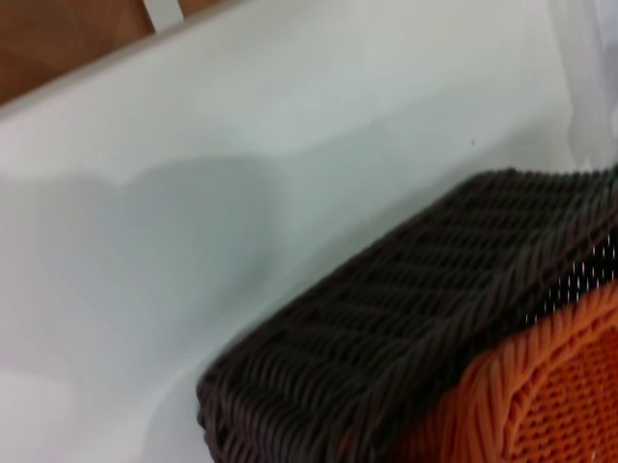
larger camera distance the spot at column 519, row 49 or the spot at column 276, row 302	spot at column 519, row 49
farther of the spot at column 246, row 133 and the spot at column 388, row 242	spot at column 388, row 242
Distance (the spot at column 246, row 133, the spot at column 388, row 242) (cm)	9.4
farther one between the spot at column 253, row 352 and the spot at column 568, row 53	spot at column 568, row 53
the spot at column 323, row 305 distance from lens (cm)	25.1
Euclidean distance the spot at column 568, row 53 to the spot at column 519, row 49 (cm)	6.7
